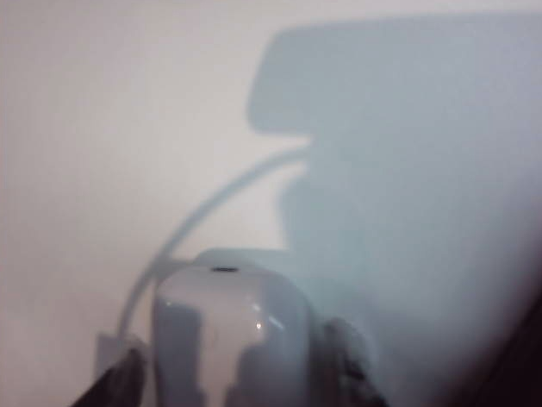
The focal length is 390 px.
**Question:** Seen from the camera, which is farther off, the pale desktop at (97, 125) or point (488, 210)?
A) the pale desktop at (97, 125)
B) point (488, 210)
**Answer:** A

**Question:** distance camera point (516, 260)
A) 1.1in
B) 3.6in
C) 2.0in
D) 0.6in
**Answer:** B

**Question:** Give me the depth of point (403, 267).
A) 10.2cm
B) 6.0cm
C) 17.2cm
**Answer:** A

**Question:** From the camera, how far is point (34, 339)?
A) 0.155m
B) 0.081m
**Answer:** A

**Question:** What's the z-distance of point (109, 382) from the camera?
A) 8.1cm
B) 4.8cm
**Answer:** A

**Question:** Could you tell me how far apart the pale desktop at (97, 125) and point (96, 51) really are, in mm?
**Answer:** 26mm

